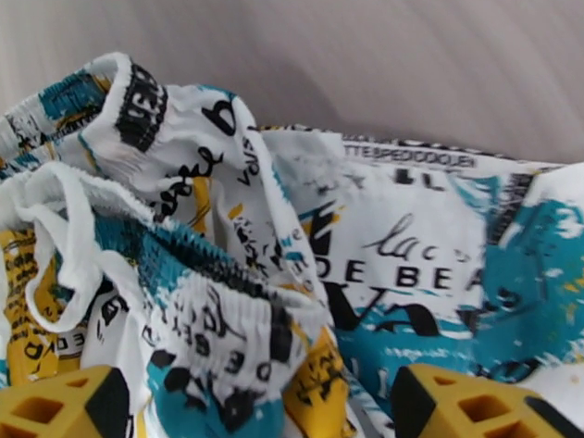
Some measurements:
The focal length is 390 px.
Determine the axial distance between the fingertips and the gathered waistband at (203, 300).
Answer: 0.021 metres
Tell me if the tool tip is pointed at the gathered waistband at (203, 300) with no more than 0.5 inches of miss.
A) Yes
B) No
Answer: B)
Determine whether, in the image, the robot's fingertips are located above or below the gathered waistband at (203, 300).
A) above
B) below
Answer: B)
